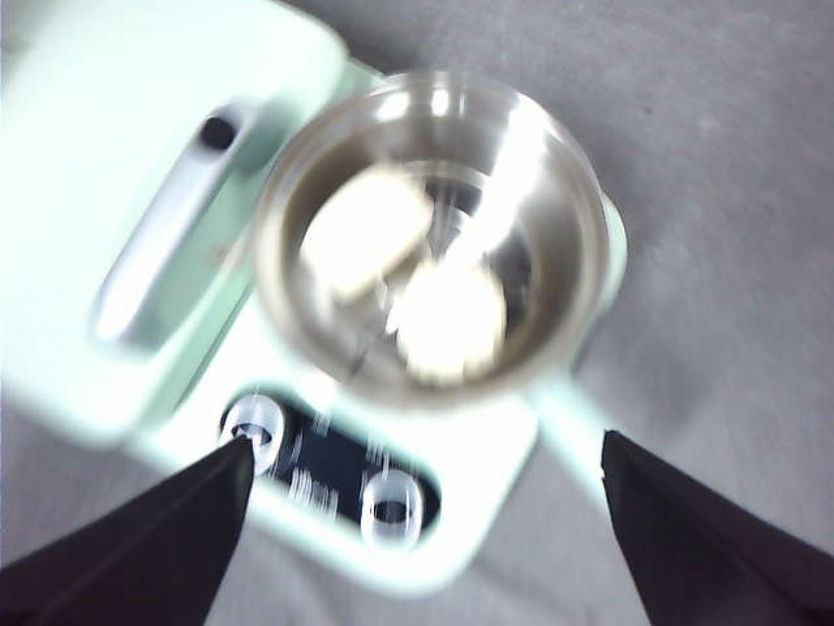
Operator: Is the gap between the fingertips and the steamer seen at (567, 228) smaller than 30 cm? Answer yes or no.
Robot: Yes.
